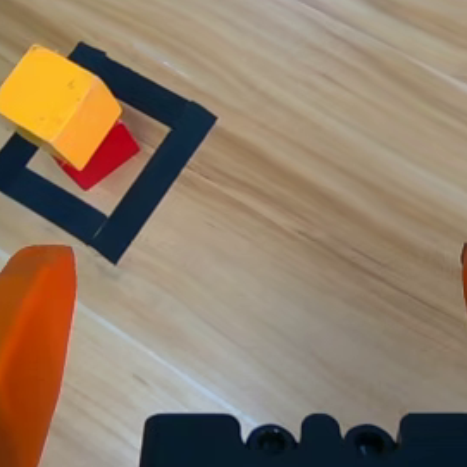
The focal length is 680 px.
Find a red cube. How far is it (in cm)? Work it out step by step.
Pixel: (100, 154)
Endpoints: (69, 177), (133, 136)
Size in pixels = sqrt((133 - 69)**2 + (177 - 136)**2) = 76 px
Real size ~ 4.1 cm
Depth = focal length * real size / size in pixels = 680 * 4.1 / 76 = 36.7 cm
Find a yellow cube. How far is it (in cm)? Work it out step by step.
Pixel: (54, 99)
Endpoints: (13, 71), (105, 137)
Size in pixels = sqrt((105 - 13)**2 + (137 - 71)**2) = 113 px
Real size ~ 5.3 cm
Depth = focal length * real size / size in pixels = 680 * 5.3 / 113 = 31.9 cm
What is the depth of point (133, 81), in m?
0.402
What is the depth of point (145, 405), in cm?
35.0
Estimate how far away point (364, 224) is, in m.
0.363
